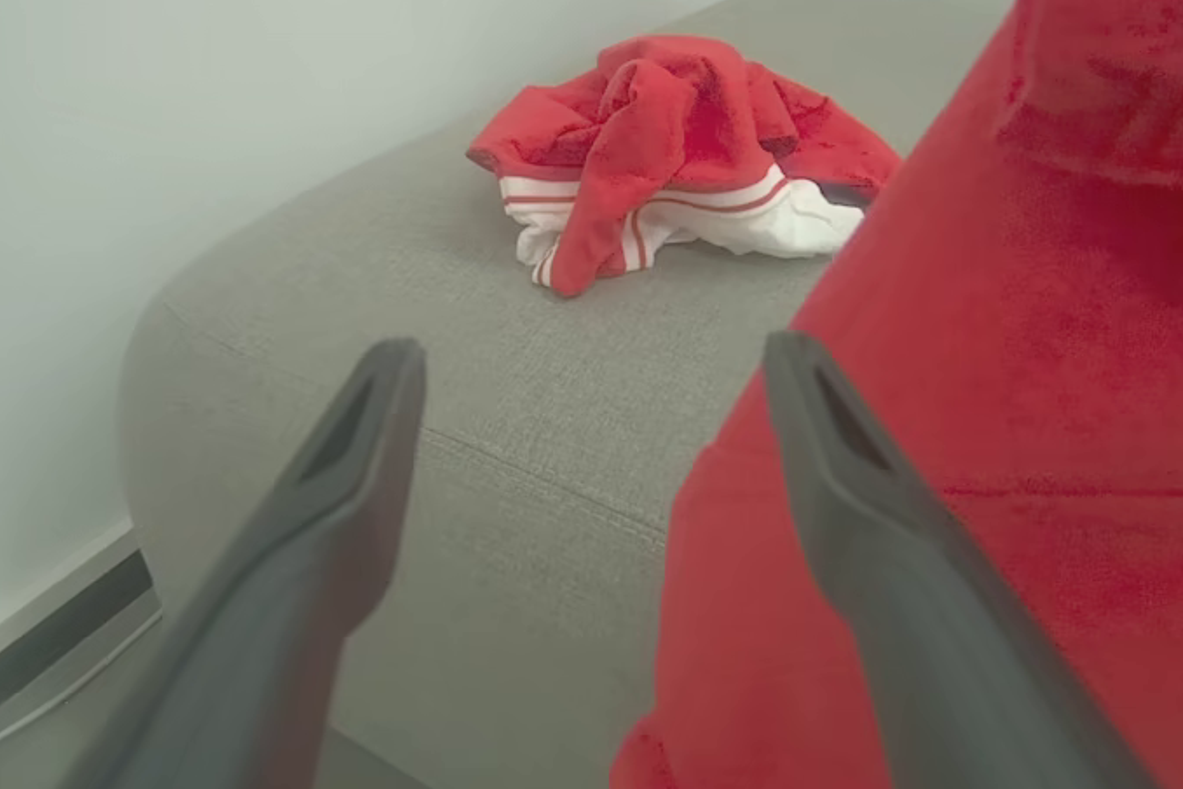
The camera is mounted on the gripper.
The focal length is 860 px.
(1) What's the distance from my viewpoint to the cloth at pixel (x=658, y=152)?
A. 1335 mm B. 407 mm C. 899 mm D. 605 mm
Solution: B
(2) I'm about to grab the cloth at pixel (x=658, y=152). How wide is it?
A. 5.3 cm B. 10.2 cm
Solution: B
